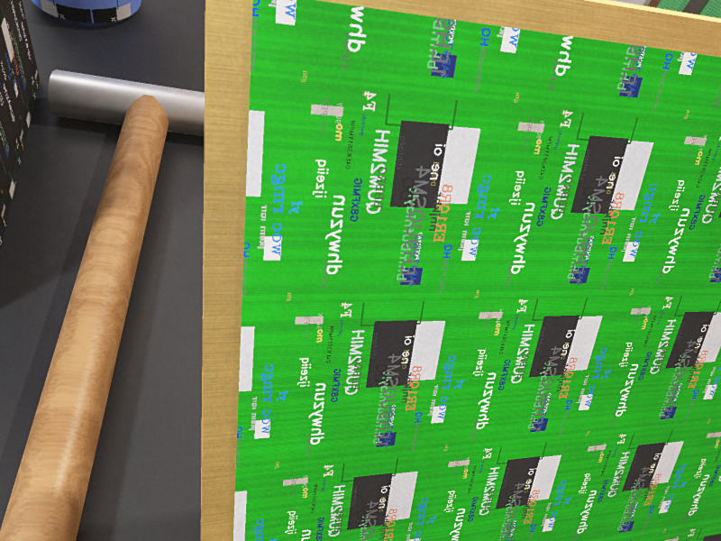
Find out if the hammer near 94,298 is farther than 12 cm from the camera
Return a boolean.

True

The spot at 533,417: less than 7.9 cm from camera? Return a boolean.

False

What's the additional depth of the spot at 579,507 compared with the spot at 268,101 (centimetres)?

8.2

